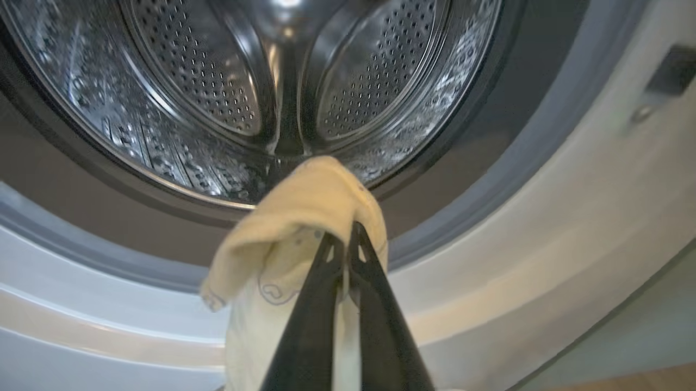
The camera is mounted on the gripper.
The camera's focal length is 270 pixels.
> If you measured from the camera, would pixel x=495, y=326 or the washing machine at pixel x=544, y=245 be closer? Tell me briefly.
Closer: the washing machine at pixel x=544, y=245
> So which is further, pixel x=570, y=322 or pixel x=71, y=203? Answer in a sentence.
Pixel x=570, y=322 is further.
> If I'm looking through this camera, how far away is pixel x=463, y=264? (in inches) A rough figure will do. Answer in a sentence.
The camera is 7 in from pixel x=463, y=264.
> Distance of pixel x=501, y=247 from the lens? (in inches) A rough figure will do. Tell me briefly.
Looks like 6 in.
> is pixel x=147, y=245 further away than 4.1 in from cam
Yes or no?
Yes
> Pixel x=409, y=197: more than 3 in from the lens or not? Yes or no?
Yes
